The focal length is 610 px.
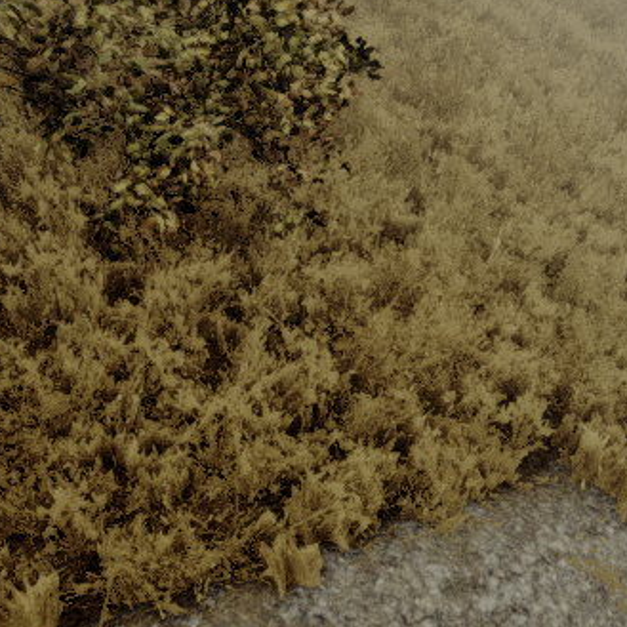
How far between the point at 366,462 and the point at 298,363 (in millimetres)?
802

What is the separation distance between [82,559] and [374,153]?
180 inches

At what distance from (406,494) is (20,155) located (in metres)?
3.58

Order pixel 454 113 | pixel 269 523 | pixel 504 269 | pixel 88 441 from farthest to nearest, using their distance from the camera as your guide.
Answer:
pixel 454 113
pixel 504 269
pixel 88 441
pixel 269 523

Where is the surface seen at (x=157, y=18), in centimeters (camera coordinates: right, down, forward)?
(-91, -176, 423)

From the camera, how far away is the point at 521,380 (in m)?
4.67

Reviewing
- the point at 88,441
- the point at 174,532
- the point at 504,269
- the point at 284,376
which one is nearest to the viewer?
the point at 174,532

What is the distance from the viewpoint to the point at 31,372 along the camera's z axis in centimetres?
364

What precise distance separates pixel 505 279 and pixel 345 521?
3.20 m

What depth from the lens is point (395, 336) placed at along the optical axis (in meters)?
4.27

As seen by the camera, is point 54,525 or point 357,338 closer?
point 54,525

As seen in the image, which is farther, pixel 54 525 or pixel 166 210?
pixel 166 210

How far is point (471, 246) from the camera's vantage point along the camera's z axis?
591cm

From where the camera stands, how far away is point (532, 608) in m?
3.08

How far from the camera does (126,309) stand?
12.8ft

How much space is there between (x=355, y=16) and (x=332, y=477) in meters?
6.94

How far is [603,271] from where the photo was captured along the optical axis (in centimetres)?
604

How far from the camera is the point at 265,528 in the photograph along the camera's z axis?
3330 millimetres

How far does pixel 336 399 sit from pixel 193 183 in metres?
1.69

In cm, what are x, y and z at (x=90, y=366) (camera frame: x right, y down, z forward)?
(-127, 34, 377)

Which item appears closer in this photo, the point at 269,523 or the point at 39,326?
the point at 269,523

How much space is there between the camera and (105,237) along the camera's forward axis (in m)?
4.54

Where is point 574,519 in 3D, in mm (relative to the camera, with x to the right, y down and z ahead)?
(1686, 1327, 3597)
